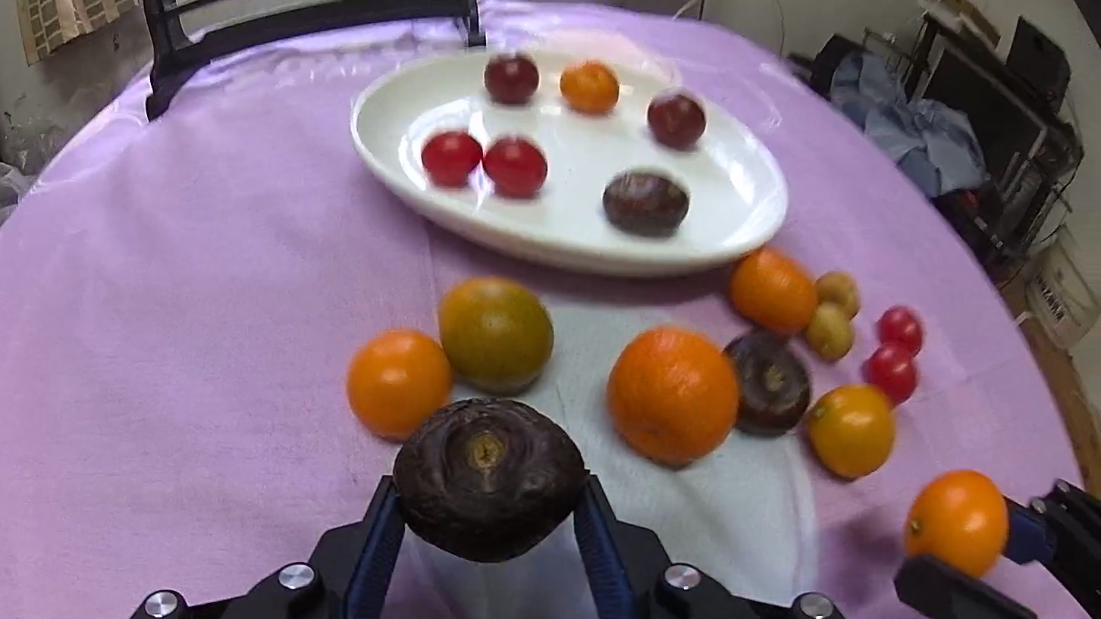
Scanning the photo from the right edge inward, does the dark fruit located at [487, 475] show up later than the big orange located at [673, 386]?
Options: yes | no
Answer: yes
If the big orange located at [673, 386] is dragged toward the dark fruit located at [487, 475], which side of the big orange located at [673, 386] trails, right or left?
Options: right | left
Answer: right
